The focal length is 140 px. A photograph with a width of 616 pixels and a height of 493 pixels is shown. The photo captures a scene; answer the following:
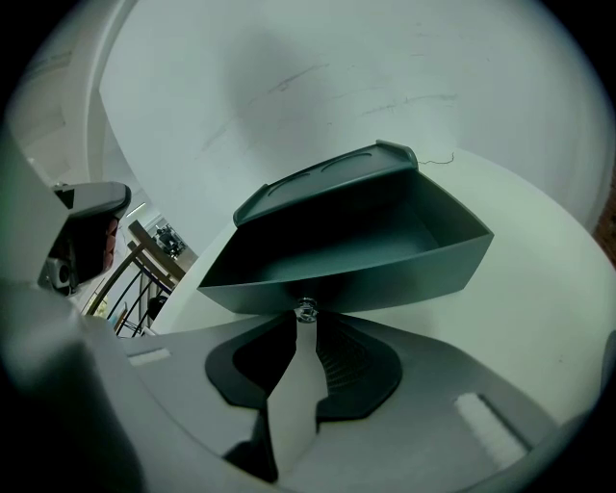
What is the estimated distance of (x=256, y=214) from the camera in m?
0.19

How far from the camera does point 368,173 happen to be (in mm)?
141

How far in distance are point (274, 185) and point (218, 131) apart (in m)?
0.32

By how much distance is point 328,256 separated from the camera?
0.637 feet

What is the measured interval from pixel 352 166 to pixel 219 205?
0.57m

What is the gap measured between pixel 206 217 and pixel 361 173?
71.5 cm

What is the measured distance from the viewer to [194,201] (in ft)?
1.82

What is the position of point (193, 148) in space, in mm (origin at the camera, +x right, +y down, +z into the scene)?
(-414, -343, 387)

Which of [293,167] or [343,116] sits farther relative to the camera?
[293,167]

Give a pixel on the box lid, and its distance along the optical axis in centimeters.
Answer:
(323,178), 18.6 centimeters

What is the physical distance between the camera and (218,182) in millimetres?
473

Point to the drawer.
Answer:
(385,246)

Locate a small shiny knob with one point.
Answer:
(305, 309)

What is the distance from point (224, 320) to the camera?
0.616 feet

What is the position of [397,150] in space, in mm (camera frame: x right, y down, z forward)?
(109, -114, 143)

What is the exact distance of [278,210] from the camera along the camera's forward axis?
0.18 metres

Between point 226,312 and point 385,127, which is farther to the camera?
point 385,127

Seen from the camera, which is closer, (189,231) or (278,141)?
(278,141)

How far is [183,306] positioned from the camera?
9.66 inches
